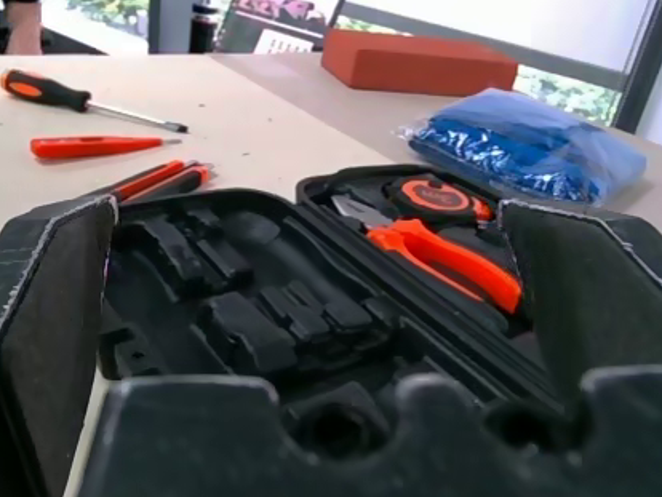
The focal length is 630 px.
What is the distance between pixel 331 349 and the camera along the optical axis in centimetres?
27.6

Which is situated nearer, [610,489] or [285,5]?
[610,489]

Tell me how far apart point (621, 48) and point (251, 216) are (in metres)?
0.796

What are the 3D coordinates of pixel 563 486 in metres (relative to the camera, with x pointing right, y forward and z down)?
(0.016, 0.047, 0.016)

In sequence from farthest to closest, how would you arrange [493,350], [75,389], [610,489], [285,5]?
[285,5] > [493,350] > [75,389] > [610,489]

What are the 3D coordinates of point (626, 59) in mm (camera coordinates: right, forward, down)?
(432, 951, -279)

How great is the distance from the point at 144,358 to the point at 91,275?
0.523 feet

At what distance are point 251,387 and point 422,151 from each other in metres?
0.519

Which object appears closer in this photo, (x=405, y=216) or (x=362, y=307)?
(x=362, y=307)

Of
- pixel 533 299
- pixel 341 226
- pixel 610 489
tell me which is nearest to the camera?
pixel 610 489

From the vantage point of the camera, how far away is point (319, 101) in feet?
2.262

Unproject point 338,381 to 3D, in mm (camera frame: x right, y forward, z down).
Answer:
(3, 267, 54)

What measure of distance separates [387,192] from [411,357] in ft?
0.538

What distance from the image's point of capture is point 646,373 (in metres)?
0.056

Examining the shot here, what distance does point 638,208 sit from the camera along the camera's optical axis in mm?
546

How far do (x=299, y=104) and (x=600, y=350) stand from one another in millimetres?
611

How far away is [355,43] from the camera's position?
29.82 inches

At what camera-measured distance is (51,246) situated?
0.235ft

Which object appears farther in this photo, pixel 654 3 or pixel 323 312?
pixel 654 3

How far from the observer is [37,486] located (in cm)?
6.7

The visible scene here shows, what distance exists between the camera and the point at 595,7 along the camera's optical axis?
95.6cm

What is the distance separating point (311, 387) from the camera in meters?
0.261

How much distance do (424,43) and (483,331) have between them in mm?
610
